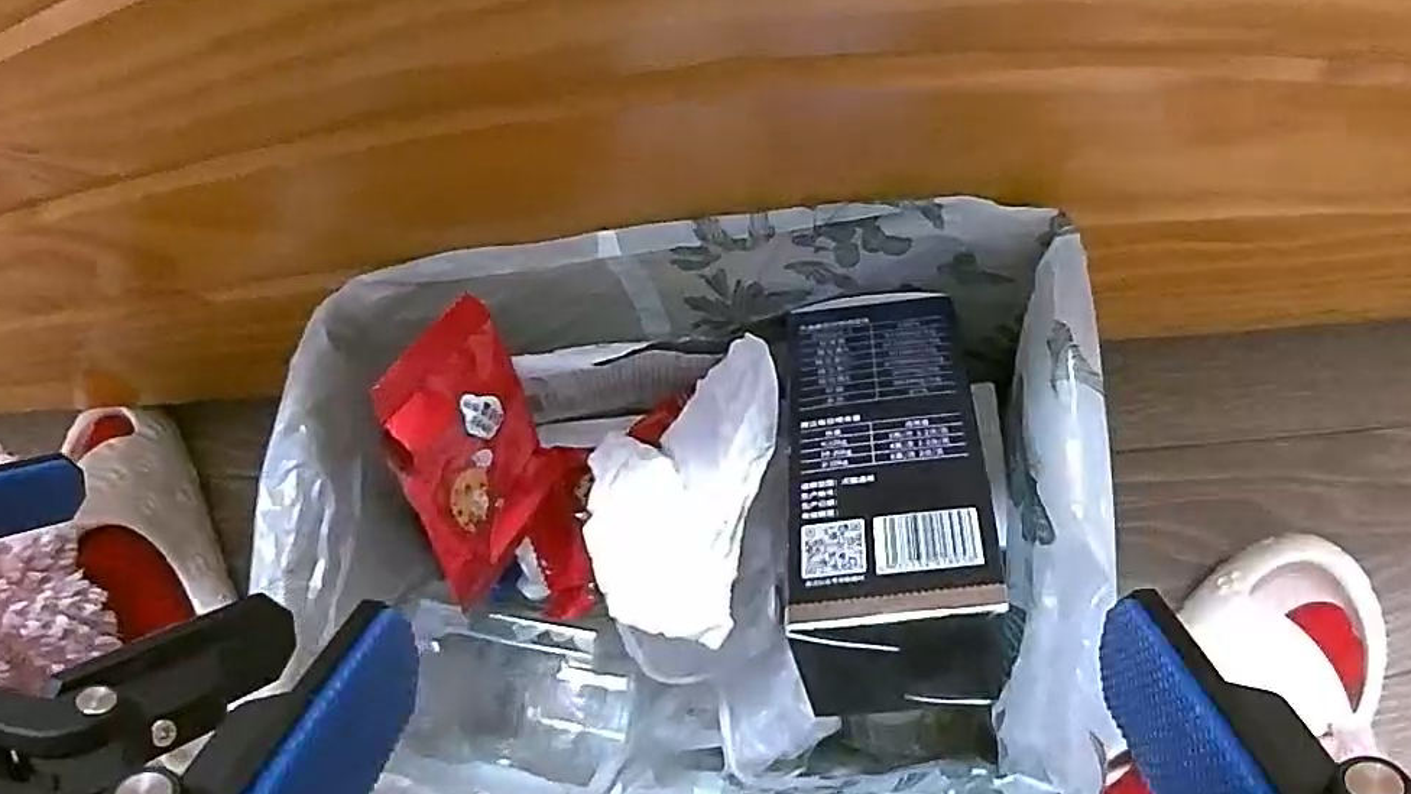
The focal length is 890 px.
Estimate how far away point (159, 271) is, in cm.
29.0
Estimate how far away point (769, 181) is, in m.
0.261
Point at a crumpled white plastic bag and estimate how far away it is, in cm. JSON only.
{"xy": [683, 511], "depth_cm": 27.4}
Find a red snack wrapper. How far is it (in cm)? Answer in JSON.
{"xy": [459, 453], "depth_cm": 26.6}
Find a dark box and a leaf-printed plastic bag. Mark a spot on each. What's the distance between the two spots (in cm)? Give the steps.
Dark box: pixel (892, 453), depth ≈ 25.6 cm
Leaf-printed plastic bag: pixel (1066, 436), depth ≈ 24.1 cm
Gap in the image plane ≈ 4.8 cm
Depth gap = 25.6 - 24.1 = 1.5 cm
Straight-line distance = √(gap in the image plane² + depth gap²) = √(4.8² + 1.5²) = 5.0 cm
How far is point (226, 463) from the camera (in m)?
0.477
